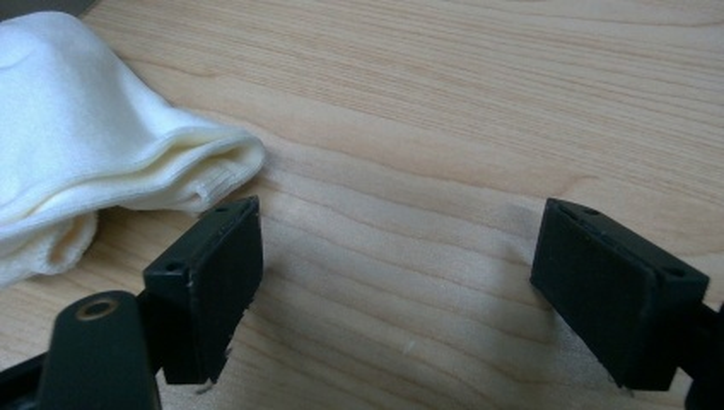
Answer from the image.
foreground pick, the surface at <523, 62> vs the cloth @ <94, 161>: cloth @ <94, 161>
